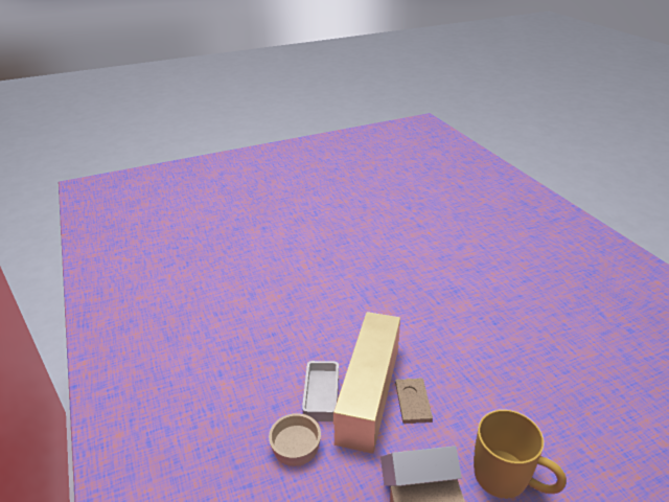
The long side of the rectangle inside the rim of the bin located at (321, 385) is 83 millimeters.
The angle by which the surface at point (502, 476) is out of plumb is 2°.
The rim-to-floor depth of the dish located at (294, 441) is 17 millimeters.
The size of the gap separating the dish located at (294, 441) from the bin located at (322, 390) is 8 millimeters.
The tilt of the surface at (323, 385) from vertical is 90°.
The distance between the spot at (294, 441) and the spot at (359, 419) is 98 millimeters.
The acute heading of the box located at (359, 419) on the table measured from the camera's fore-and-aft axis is 15°.
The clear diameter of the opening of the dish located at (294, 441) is 58 millimeters.
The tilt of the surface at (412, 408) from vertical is 90°.
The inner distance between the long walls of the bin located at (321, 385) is 38 millimeters.
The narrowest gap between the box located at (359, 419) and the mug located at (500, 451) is 117 millimeters.
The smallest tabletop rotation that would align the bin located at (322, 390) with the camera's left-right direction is 87°.
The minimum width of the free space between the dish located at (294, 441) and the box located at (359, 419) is 16 millimeters.
